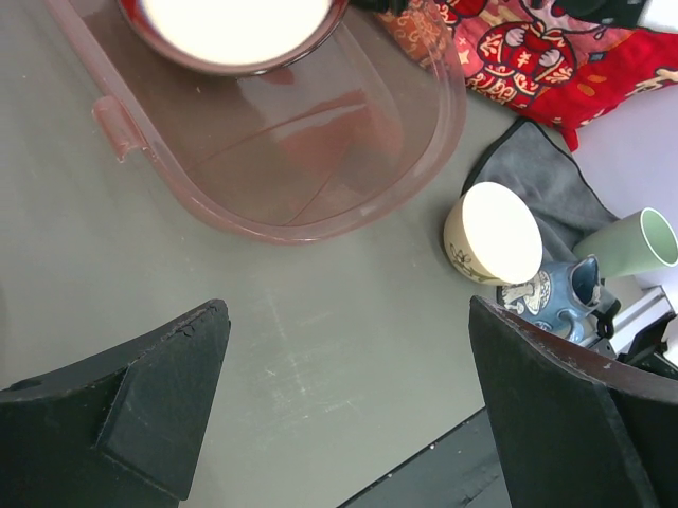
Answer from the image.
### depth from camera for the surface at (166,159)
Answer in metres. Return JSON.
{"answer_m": 0.26}

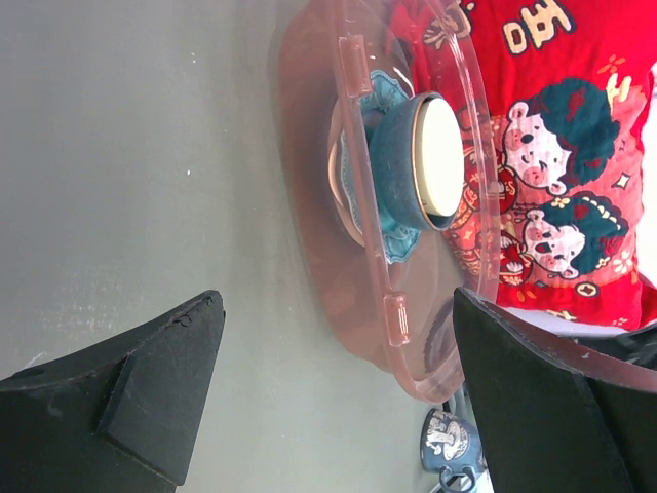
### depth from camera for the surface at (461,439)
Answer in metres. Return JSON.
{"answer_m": 0.58}

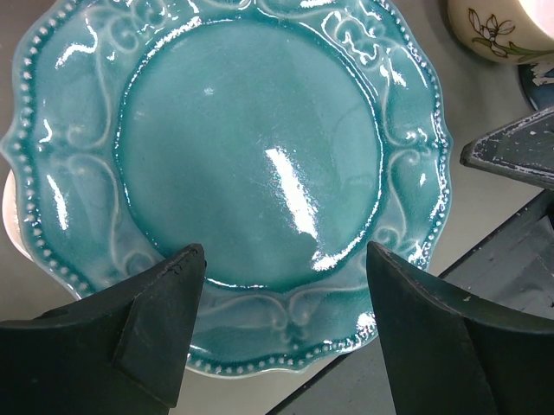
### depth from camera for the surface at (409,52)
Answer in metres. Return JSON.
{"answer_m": 0.18}

